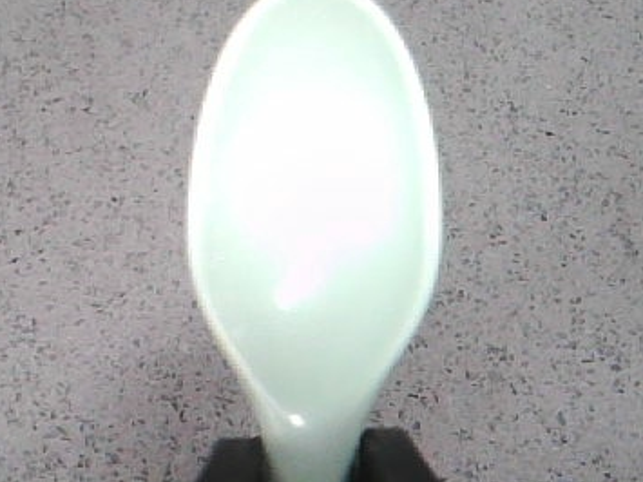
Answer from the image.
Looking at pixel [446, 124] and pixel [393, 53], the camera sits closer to pixel [393, 53].
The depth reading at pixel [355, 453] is 0.112 meters.
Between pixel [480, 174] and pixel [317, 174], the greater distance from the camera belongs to pixel [480, 174].
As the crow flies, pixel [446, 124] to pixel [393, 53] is 0.244 meters.
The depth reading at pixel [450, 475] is 0.296 meters.
